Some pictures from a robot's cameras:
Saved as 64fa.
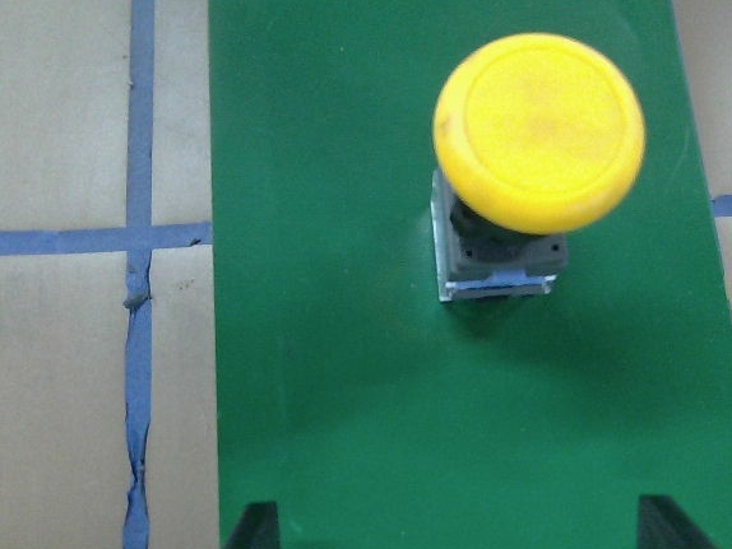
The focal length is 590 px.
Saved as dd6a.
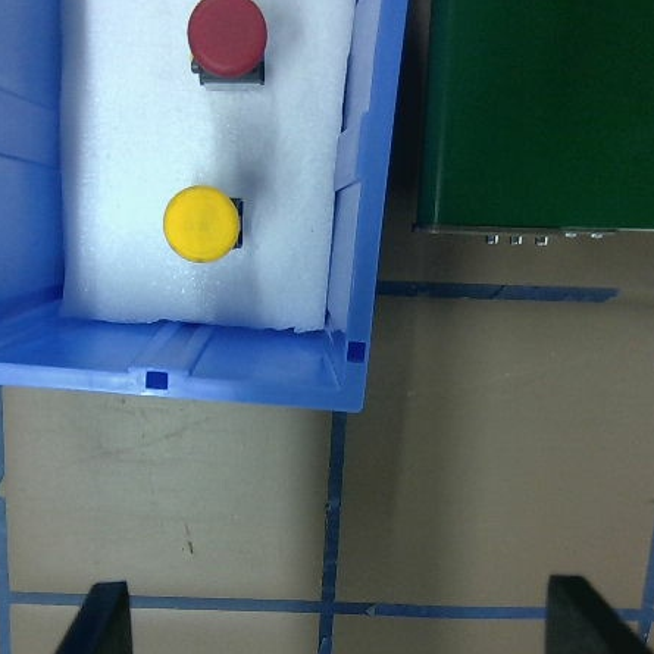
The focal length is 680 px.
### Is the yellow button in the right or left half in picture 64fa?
right

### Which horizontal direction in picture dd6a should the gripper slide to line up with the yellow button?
left

